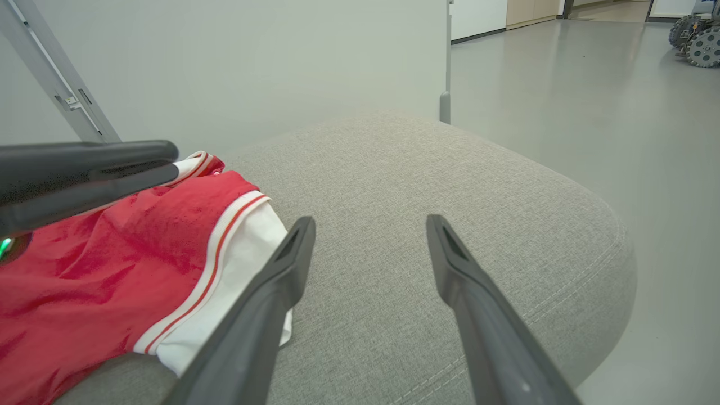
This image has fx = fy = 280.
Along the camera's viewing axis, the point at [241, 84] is 71 cm out.
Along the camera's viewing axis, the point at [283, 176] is 36 cm out.
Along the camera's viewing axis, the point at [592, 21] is 287 cm out.
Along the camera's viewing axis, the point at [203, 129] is 73 cm out.
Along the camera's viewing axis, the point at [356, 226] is 27 cm out.
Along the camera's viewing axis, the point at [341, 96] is 84 cm out.
